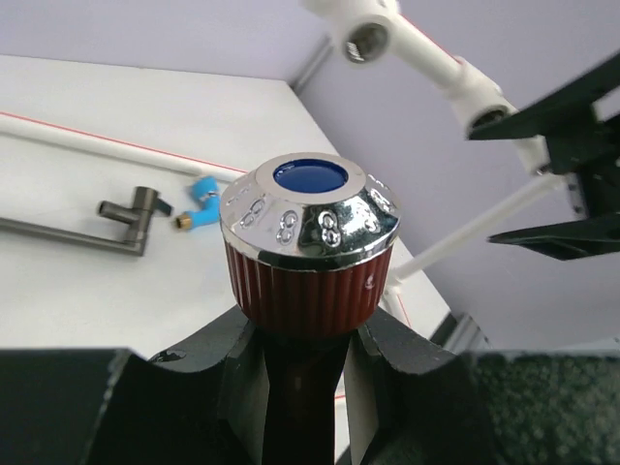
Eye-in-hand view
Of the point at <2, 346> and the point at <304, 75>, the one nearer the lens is the point at <2, 346>.
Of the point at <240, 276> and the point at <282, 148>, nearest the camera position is the point at <240, 276>.
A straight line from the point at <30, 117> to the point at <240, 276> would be 56 centimetres long.
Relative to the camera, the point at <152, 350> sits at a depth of 44 centimetres.
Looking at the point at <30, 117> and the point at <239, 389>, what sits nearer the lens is the point at <239, 389>.
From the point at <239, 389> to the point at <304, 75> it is 103 centimetres.
